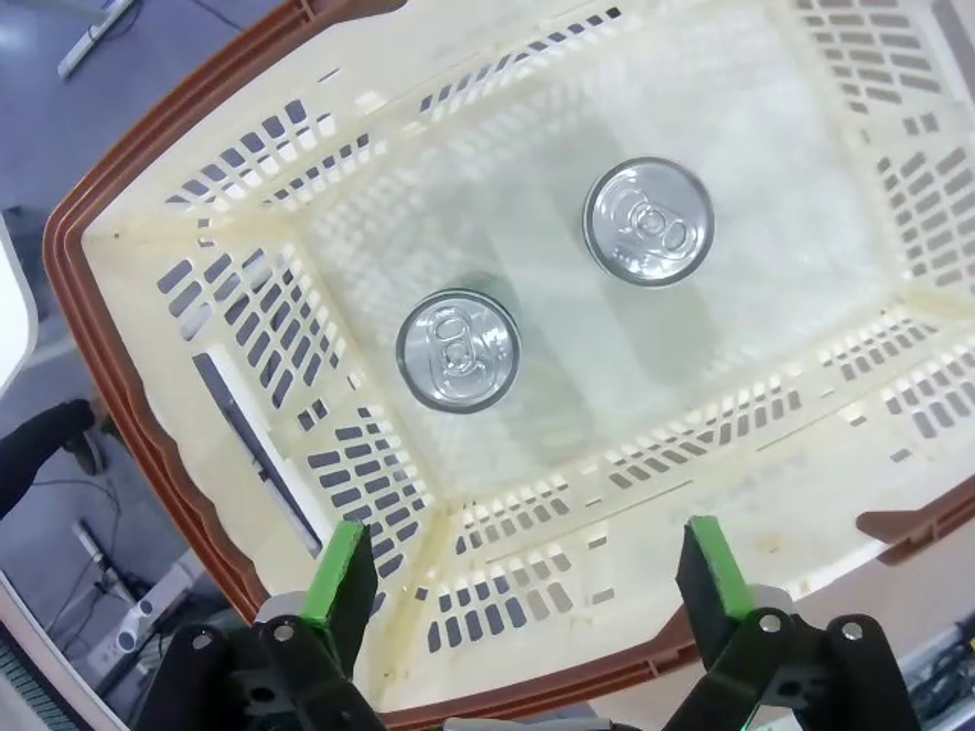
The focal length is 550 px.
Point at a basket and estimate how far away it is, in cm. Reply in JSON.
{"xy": [850, 122], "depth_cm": 26.6}
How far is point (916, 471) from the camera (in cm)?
17.1
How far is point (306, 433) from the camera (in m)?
0.270
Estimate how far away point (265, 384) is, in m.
0.253
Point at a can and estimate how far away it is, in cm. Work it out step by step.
Location: (459, 343)
Opposite edges: (399, 338), (518, 362)
Size in the image = √((518 − 399)² + (362 − 338)²) = 121 px
Actual size ≈ 4.9 cm
Distance = focal length × actual size ÷ size in the image = 550 × 4.9 ÷ 121 = 22.3 cm
